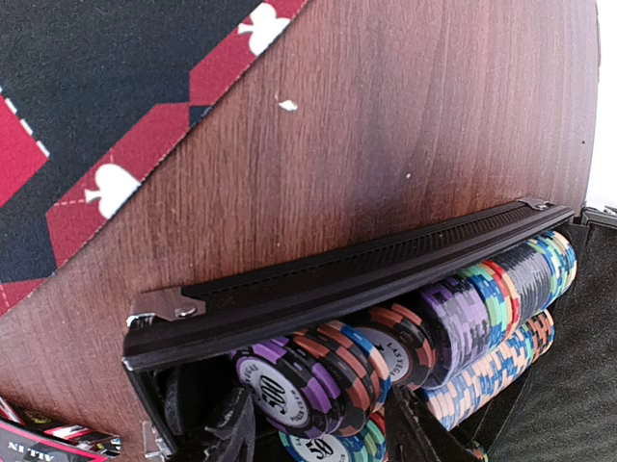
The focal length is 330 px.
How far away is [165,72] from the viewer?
2.78 inches

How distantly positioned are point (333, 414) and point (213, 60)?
9.9cm

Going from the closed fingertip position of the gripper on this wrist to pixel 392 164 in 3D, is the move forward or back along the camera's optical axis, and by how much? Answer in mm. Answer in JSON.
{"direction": "forward", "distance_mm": 21}

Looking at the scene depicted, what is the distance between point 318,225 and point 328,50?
5.6cm

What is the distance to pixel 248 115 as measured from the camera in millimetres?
86

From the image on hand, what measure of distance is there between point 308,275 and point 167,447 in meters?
0.07

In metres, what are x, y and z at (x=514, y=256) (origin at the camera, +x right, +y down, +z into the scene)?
(0.085, 0.012, 0.120)

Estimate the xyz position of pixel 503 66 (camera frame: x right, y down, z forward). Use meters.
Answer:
(0.093, -0.078, 0.127)

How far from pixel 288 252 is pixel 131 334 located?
0.181 ft

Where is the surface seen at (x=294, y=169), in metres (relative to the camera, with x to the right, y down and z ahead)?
(-0.006, -0.018, 0.097)

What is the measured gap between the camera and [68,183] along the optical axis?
67 mm

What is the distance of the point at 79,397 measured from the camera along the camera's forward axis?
0.08m

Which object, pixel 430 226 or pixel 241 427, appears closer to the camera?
pixel 241 427

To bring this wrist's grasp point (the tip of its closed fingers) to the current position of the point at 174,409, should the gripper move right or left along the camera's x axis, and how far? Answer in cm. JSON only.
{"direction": "left", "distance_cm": 3.5}

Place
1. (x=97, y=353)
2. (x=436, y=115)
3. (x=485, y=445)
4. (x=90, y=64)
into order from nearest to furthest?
(x=90, y=64), (x=97, y=353), (x=436, y=115), (x=485, y=445)

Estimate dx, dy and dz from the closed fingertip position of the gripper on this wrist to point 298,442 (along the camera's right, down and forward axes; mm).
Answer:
(-8, 32, 21)

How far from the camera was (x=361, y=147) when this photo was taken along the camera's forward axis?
0.346 ft

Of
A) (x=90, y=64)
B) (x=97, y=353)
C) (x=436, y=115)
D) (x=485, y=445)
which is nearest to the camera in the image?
(x=90, y=64)

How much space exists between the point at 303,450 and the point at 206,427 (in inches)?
2.60

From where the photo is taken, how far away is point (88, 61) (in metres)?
0.06

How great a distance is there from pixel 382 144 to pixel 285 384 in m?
0.08

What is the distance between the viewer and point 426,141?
11.7 centimetres

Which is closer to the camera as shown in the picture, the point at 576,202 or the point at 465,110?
the point at 465,110

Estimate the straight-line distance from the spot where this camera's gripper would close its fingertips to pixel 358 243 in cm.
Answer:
5.7

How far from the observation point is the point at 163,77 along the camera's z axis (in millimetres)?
71

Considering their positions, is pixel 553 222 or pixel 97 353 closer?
pixel 97 353

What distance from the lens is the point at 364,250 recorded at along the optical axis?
110 mm
